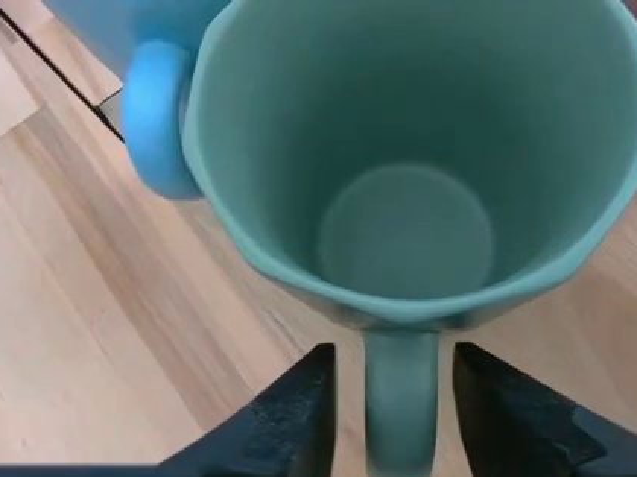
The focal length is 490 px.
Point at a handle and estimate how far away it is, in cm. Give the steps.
Pixel: (399, 350)
Endpoints: (365, 408), (437, 408)
Size in pixels = 437 - 365 = 72 px
Physical size: about 1.4 cm
Distance from the camera = focal length * physical size / size in pixels = 490 * 1.4 / 72 = 9.5 cm
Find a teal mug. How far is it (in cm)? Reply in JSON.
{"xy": [415, 134], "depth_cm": 14.3}
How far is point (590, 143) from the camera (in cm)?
9.8
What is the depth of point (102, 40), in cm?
12.1
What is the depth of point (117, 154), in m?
0.262
